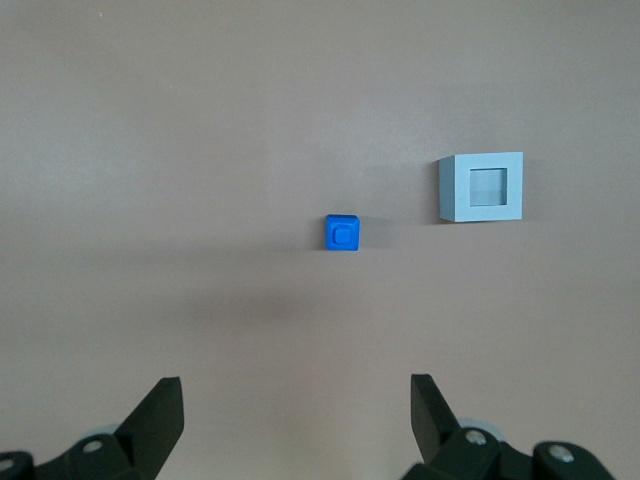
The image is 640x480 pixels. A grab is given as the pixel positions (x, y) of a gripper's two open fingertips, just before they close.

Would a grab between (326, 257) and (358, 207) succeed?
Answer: Yes

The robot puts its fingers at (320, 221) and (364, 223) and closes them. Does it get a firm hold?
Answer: Yes

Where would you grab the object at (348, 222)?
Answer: [[319, 233], [365, 233]]

